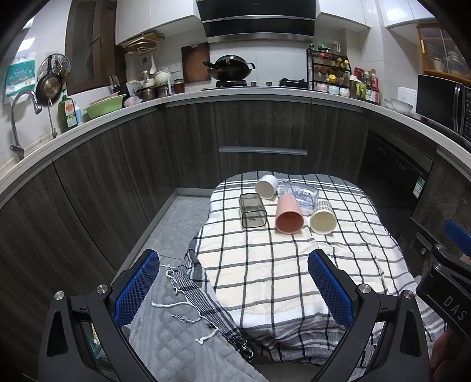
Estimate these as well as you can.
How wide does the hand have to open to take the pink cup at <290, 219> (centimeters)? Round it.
7
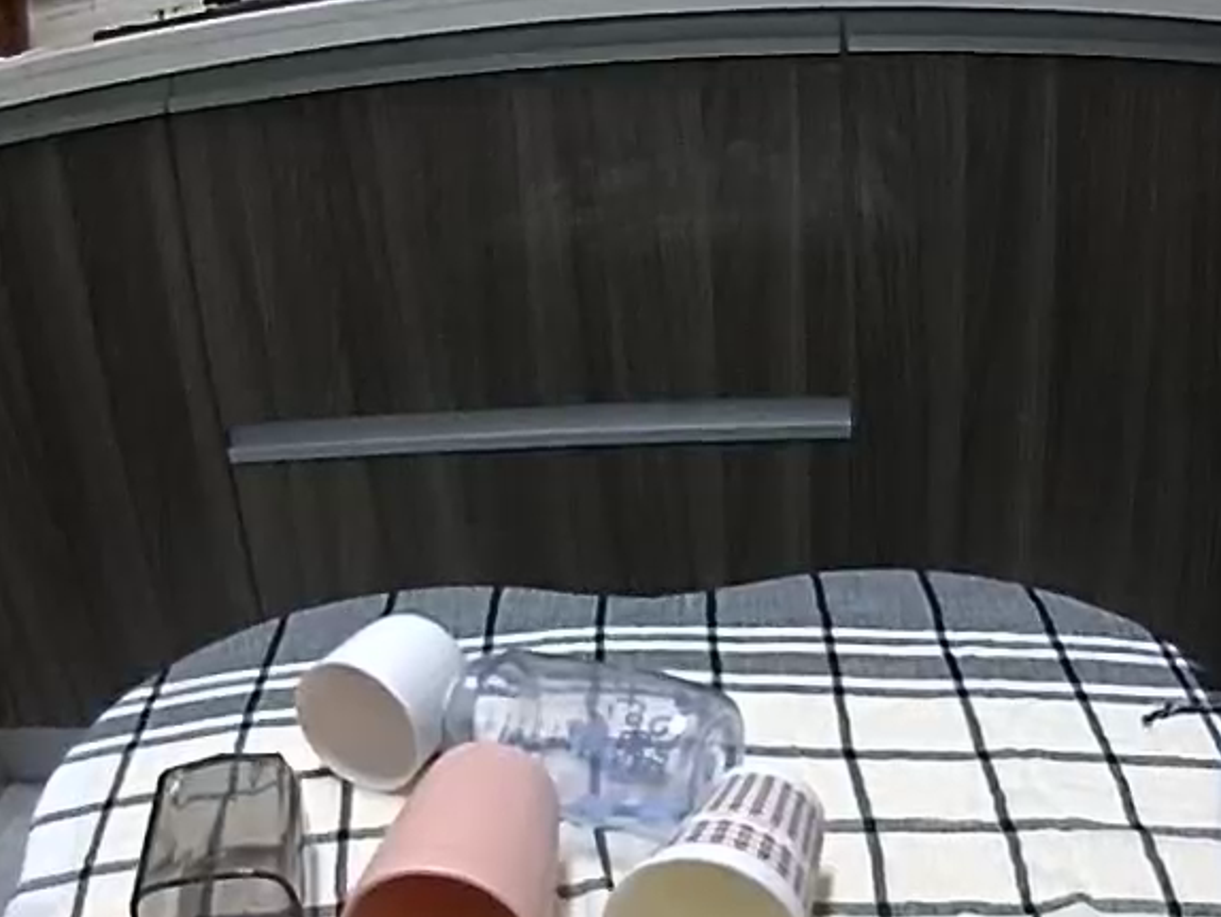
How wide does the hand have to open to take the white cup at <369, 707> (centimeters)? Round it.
7
